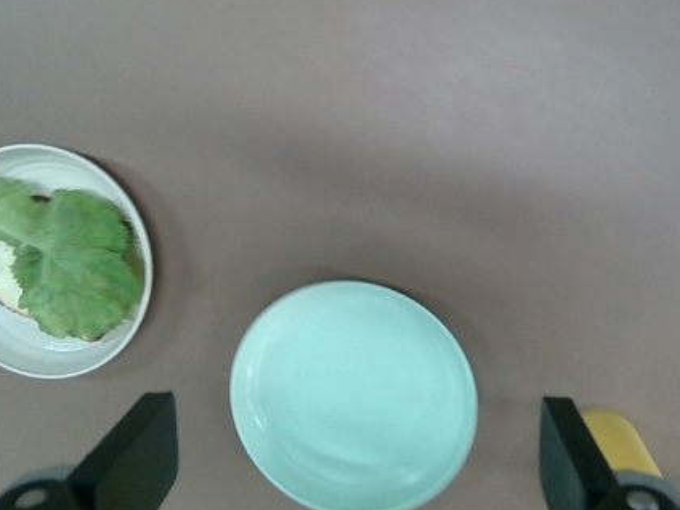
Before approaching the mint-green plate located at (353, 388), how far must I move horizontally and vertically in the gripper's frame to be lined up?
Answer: left by 28 millimeters, down by 146 millimeters
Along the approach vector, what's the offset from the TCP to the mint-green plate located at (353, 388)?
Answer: 332 millimeters
